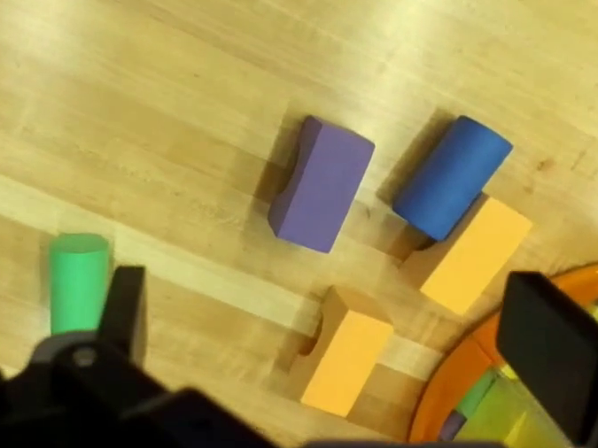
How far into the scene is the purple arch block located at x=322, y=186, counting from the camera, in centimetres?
39.8 centimetres
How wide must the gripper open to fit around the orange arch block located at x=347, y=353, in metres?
0.043 metres
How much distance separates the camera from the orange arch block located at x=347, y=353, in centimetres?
43.5 centimetres
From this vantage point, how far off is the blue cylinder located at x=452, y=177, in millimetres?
407 millimetres
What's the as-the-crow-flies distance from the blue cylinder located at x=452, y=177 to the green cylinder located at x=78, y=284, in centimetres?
24.4 centimetres
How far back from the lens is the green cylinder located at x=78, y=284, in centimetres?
40.9 centimetres
